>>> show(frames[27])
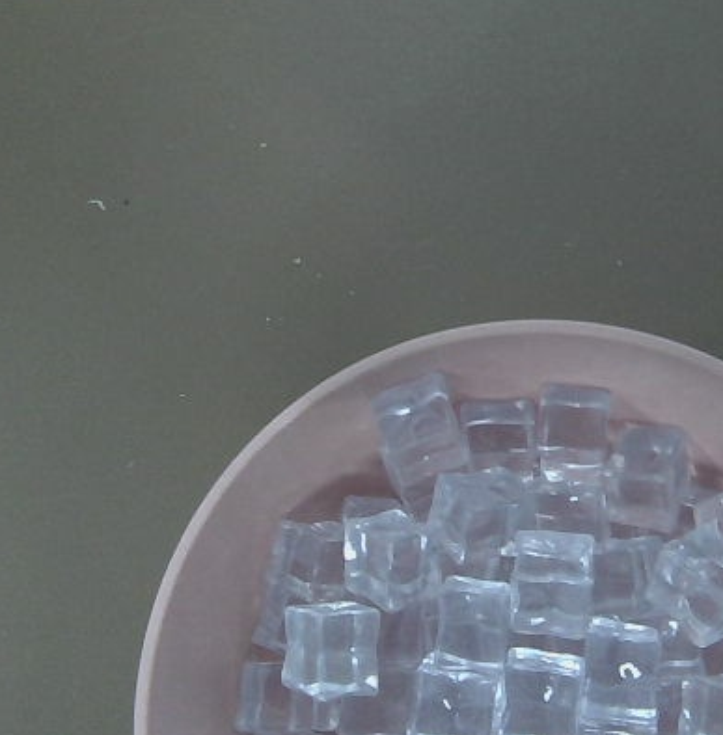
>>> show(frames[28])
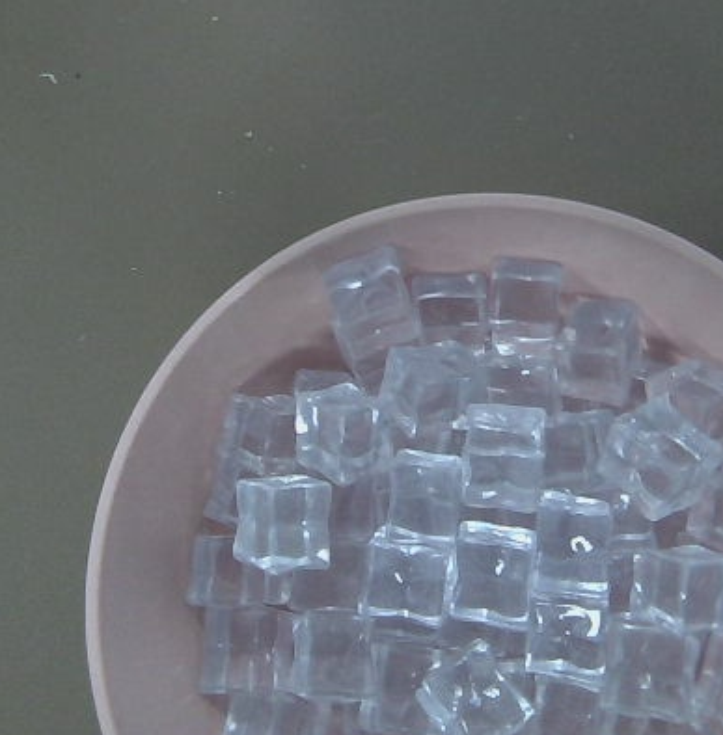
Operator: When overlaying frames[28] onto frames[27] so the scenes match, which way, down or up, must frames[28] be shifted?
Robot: down
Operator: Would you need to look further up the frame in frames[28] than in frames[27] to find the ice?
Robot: yes
